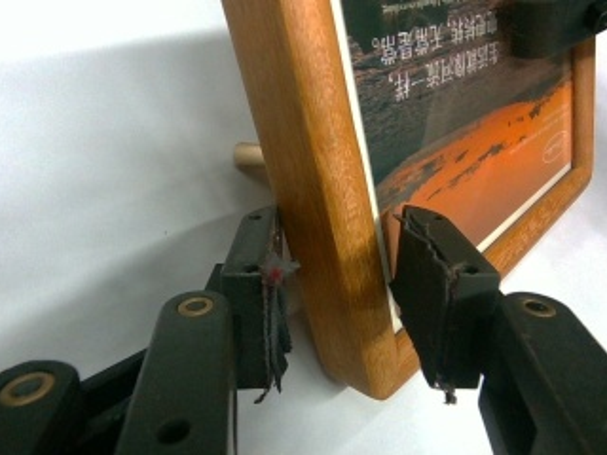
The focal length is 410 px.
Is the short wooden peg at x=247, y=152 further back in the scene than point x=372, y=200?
Yes
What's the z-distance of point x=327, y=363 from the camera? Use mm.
114 mm
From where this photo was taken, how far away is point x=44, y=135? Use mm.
116 mm
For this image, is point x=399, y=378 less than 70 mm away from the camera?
No
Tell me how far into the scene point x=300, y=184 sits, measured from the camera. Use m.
0.09 m
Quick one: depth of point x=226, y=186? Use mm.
134 mm
